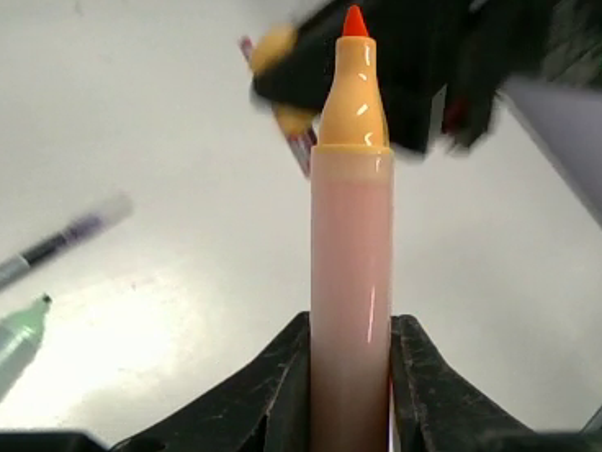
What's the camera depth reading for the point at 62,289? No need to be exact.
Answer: 391 mm
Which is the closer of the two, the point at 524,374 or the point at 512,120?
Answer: the point at 524,374
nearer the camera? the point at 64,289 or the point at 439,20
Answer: the point at 439,20
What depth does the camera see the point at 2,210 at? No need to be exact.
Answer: 402 mm
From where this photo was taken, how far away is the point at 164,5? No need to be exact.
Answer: 571 mm
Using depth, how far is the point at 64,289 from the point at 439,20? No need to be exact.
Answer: 280 mm
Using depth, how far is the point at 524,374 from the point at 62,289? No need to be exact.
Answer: 365 mm
